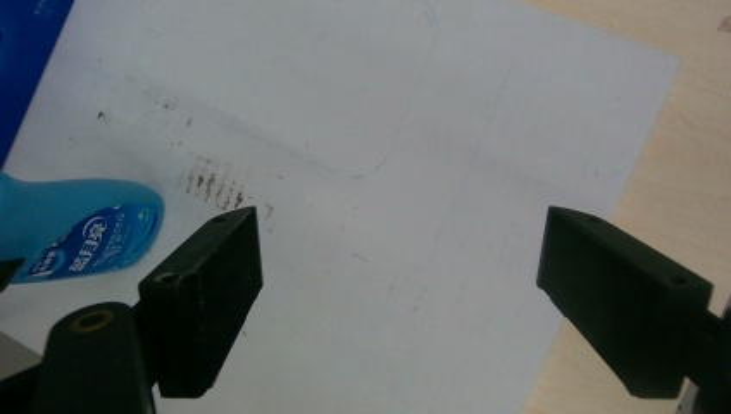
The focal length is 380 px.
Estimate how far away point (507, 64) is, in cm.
33.0
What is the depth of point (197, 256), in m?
0.07
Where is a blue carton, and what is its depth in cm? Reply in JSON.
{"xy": [31, 19], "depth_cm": 37.1}
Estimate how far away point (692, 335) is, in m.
0.07
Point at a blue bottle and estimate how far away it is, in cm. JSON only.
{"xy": [80, 225], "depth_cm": 28.8}
